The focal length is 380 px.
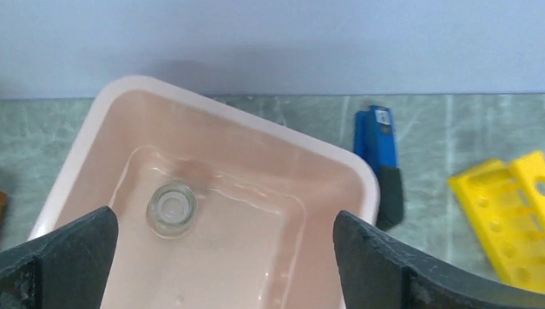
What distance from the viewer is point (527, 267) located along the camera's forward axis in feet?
1.488

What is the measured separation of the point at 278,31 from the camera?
338 millimetres

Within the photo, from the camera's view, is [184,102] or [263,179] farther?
[263,179]

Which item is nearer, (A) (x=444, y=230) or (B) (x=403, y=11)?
(B) (x=403, y=11)

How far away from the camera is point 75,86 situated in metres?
0.370

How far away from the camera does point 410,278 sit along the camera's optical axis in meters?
0.084

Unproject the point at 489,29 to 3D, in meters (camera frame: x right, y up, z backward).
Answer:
(0.210, 0.121, -0.386)

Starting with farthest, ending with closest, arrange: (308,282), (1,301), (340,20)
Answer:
(340,20) > (308,282) > (1,301)

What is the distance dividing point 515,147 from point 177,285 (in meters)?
0.469

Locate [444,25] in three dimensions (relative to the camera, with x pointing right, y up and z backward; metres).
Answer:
(0.159, 0.119, -0.367)

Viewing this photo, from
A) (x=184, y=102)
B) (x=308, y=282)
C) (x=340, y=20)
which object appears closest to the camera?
(x=184, y=102)

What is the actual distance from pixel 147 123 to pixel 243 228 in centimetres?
15.4

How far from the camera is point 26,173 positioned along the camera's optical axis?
1.154ft

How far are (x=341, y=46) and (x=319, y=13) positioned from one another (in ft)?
0.207

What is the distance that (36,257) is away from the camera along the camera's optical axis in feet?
0.280

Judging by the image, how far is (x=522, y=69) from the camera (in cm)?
48.8

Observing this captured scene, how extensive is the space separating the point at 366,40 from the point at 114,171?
0.867 ft

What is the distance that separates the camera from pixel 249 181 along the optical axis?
14.62 inches

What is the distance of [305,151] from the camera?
11.15 inches

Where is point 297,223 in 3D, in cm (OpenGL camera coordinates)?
(2.4, -7.0, -38.1)

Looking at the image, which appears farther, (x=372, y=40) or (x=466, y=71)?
(x=466, y=71)

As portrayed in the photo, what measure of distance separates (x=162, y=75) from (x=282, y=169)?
0.164 meters

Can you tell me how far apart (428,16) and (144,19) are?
0.805 ft
